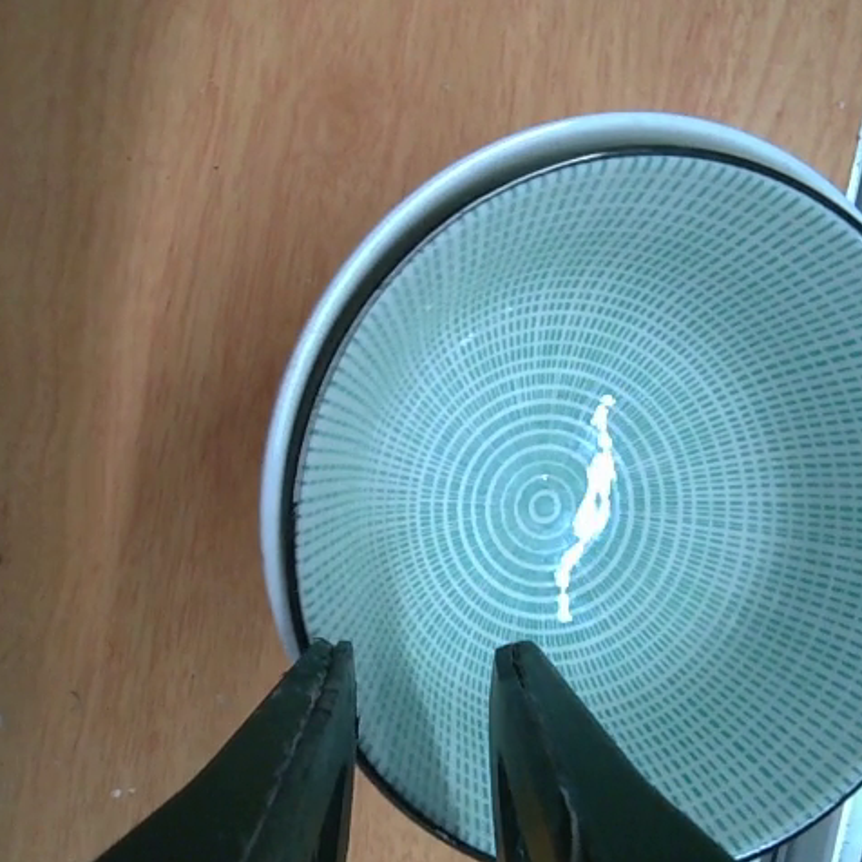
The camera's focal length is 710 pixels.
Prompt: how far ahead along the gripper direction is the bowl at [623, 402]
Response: 6.6 cm

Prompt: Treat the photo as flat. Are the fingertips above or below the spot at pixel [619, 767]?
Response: above

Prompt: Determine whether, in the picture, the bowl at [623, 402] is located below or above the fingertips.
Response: above

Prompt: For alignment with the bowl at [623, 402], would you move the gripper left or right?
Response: right

